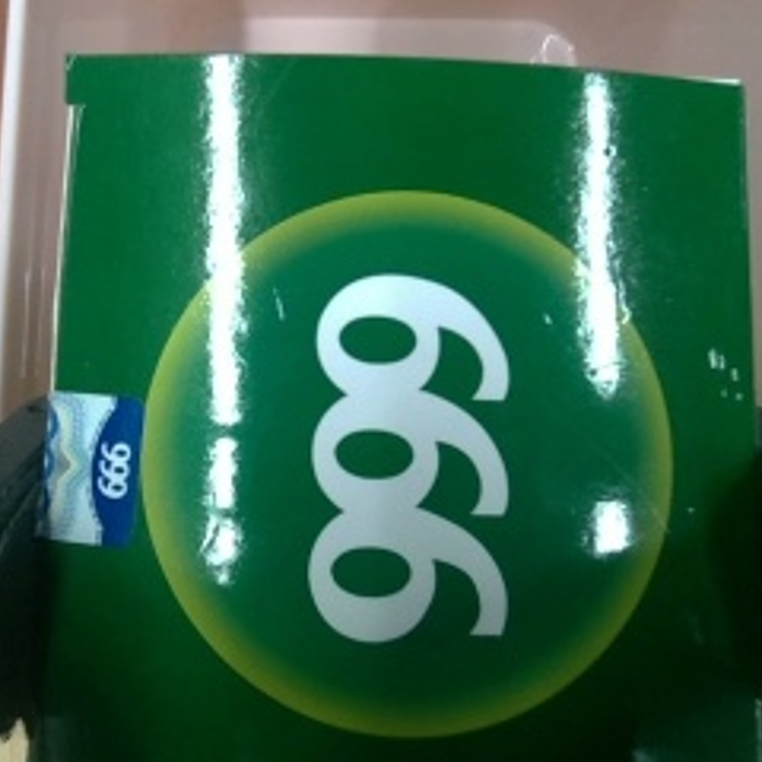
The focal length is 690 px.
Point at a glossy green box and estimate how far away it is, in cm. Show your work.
Location: (395, 414)
Edges: (147, 407), (754, 407)
Size in the image = 754 − 147 = 607 px
Actual size ≈ 6.5 cm
Depth = focal length × actual size / size in the image = 690 × 6.5 / 607 = 7.4 cm
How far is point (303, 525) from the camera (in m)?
0.07
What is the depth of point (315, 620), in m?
0.07
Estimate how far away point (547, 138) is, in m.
0.07
